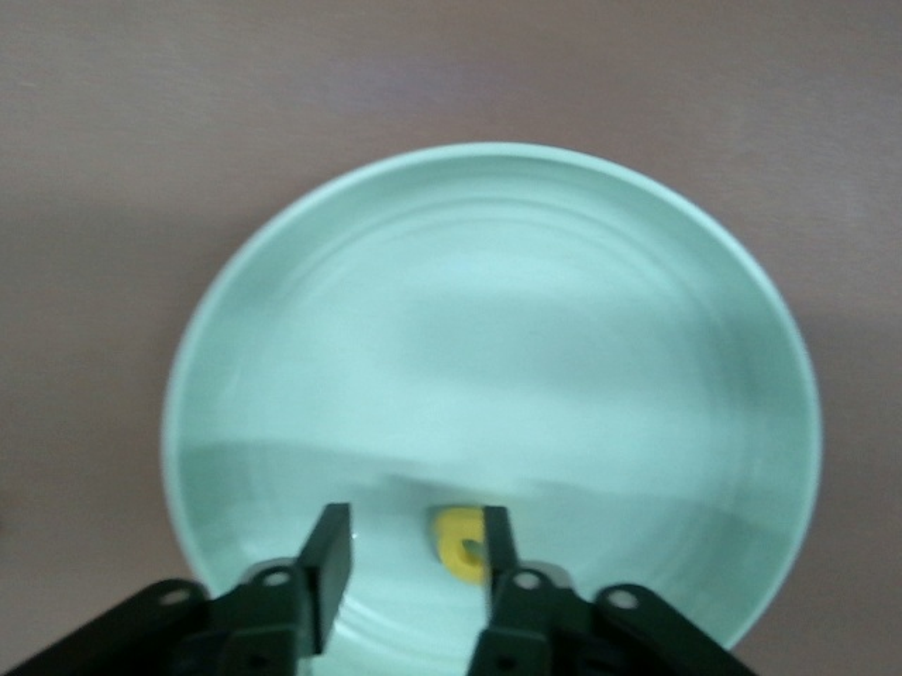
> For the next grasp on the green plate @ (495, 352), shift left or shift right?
right
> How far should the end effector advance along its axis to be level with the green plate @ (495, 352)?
21 mm
